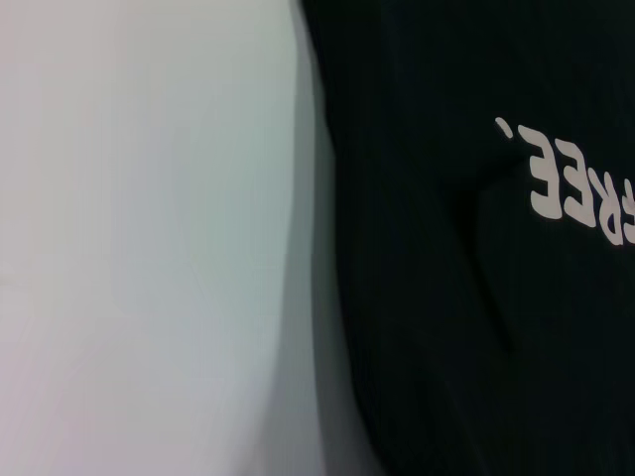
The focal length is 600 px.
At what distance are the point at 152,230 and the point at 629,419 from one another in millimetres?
285

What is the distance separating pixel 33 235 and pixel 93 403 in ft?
0.15

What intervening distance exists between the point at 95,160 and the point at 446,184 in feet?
0.52

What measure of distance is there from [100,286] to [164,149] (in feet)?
0.16

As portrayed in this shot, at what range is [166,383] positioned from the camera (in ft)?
0.54

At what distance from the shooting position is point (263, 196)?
0.21 metres

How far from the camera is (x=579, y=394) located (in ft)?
0.97

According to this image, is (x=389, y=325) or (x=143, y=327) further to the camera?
(x=389, y=325)

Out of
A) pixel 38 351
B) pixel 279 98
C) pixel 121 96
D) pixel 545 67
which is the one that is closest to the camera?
pixel 38 351

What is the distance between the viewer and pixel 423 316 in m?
0.23

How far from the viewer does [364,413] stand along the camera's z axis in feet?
0.68

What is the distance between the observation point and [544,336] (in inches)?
11.31

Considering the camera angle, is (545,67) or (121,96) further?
(545,67)

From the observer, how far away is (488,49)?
342 millimetres

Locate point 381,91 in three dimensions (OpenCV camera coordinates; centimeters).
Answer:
(3.0, -6.3, 25.6)

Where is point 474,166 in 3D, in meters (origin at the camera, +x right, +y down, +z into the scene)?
(0.079, -0.037, 0.293)

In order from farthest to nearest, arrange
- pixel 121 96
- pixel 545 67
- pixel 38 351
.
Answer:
pixel 545 67
pixel 121 96
pixel 38 351

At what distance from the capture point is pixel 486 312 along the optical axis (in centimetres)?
26.1

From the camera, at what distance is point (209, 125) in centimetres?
20.0

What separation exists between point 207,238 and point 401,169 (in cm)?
9.7

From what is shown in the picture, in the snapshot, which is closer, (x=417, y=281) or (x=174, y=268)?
(x=174, y=268)

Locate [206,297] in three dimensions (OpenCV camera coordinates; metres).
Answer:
(-0.031, 0.017, 0.181)

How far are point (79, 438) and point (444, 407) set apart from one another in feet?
0.41
